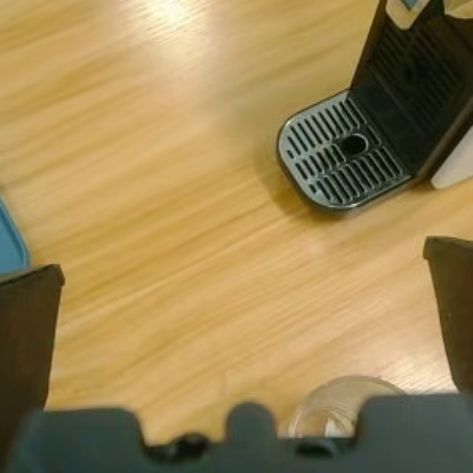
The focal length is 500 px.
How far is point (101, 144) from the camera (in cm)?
37.2
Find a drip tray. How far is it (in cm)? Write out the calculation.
Pixel: (335, 154)
Endpoints: (306, 111), (367, 201)
Size in the image = sqrt((367 - 306)^2 + (201 - 111)^2) = 109 px
True size ≈ 8.0 cm
Distance = focal length * true size / size in the image = 500 * 8.0 / 109 = 36.7 cm
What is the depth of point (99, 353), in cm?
32.8
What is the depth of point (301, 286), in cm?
34.7
